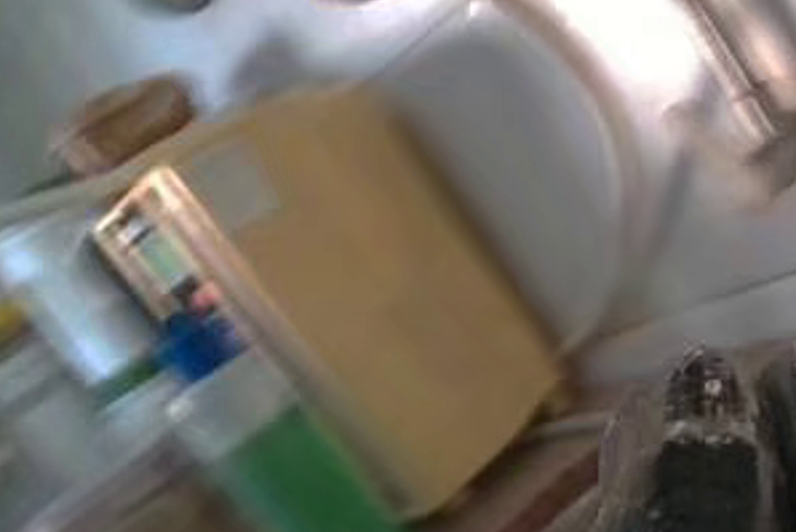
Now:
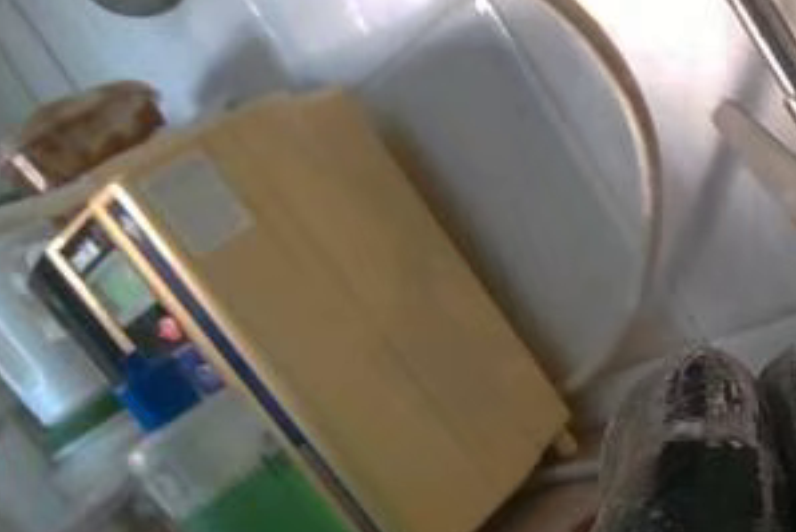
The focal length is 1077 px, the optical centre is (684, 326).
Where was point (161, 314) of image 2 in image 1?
[194, 285]
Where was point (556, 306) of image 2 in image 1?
[547, 280]
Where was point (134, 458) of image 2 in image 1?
[172, 412]
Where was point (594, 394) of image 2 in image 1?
[582, 359]
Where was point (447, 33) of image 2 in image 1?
[448, 34]
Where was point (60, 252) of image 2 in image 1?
[105, 230]
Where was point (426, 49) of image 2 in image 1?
[428, 49]
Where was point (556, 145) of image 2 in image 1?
[544, 136]
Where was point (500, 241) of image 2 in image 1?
[497, 221]
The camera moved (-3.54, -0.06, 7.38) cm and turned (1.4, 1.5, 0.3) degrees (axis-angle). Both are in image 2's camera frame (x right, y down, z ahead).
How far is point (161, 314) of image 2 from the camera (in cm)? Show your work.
Match in image 1: (194, 285)
Lens distortion: small
Corrected for the turn = (194, 285) rotated by (-1.4, -1.5, -0.3) degrees = (160, 314)
Disparity in x = 160 - 161 = -1 px, too small to triangulate
Estimated depth: about 59.5 cm
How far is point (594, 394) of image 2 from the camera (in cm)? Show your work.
Match in image 1: (582, 359)
Lens distortion: small
Corrected for the turn = (582, 359) rotated by (-1.4, -1.5, -0.3) degrees = (554, 386)
Disparity in x = 554 - 594 = -40 px
Pixels from centre = 554 - 684 = -130 px
Depth = (focal length * move right - pixels from centre * move ahead) / disparity = (1077 * (-3.54) - (-130) * 7.38) / (-40) = (-3812.58 - (-959.4)) / (-40) = -2853.18 / (-40) = 71.3 cm
